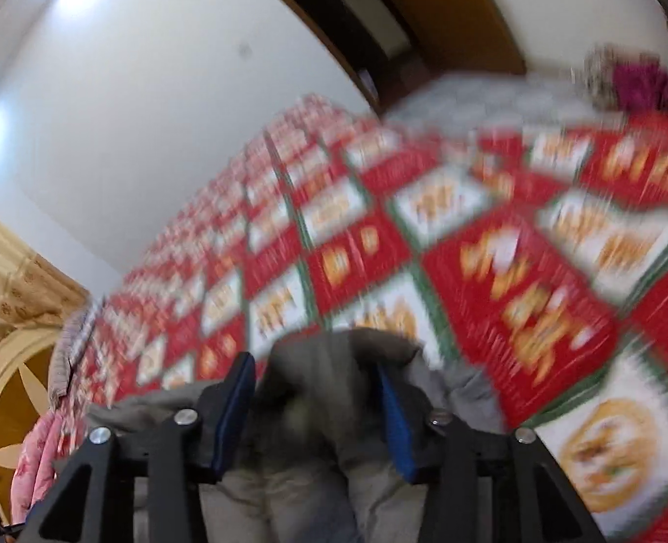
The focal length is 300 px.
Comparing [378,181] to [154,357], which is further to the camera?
[154,357]

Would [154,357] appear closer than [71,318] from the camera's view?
Yes

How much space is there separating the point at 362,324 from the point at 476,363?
0.089 meters

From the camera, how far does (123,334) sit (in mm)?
625

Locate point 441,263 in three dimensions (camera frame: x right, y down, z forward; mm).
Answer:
(76, -6, 205)

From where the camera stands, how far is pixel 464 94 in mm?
1632

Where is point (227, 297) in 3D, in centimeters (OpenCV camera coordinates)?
(-13.5, 3.3, 36.6)

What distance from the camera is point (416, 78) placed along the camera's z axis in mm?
2258

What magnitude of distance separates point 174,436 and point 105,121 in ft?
7.283

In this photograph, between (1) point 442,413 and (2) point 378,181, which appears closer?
(1) point 442,413

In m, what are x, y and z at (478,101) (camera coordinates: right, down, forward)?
(0.908, -1.039, 1.481)

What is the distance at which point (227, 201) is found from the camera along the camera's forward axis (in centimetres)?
68.8

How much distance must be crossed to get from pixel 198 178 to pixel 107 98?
91.5 cm

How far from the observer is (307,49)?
158.5cm

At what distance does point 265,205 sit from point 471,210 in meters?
0.350

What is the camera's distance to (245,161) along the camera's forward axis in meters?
0.869

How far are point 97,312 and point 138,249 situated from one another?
866 mm

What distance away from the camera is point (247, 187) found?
2.119ft

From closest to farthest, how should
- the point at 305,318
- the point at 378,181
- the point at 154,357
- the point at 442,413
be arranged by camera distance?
the point at 442,413, the point at 305,318, the point at 378,181, the point at 154,357

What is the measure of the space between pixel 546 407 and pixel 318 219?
0.963ft

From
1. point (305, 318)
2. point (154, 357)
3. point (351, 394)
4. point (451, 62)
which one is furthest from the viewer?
point (451, 62)

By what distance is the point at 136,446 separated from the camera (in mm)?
59

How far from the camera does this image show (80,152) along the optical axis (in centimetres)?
139.9
